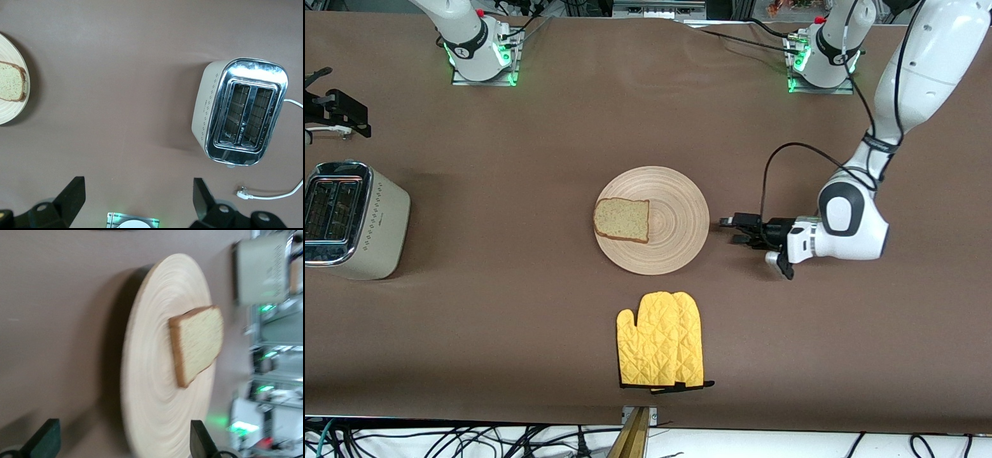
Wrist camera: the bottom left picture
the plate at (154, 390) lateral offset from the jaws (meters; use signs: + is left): -0.029
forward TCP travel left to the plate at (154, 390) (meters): 0.114
